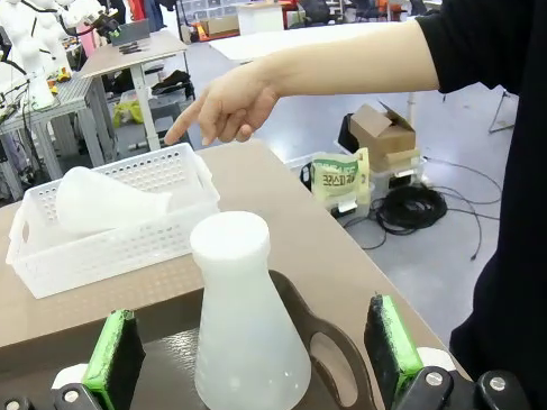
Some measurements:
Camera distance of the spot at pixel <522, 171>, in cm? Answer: 30.9 cm.
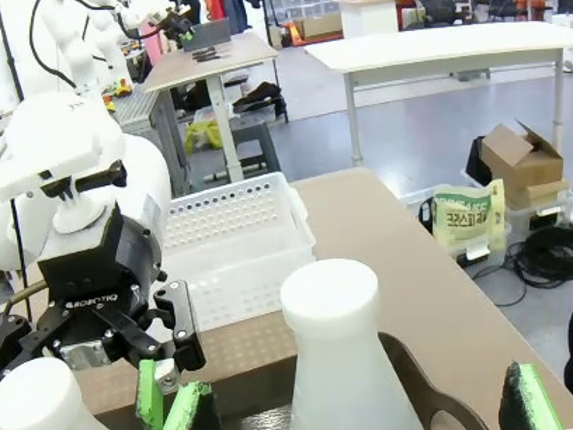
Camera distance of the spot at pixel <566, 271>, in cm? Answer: 172.6 cm.
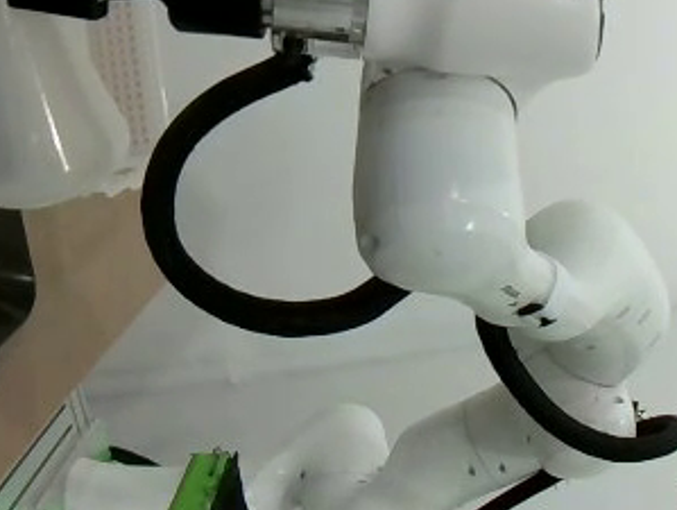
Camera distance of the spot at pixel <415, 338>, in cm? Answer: 165.3 cm.
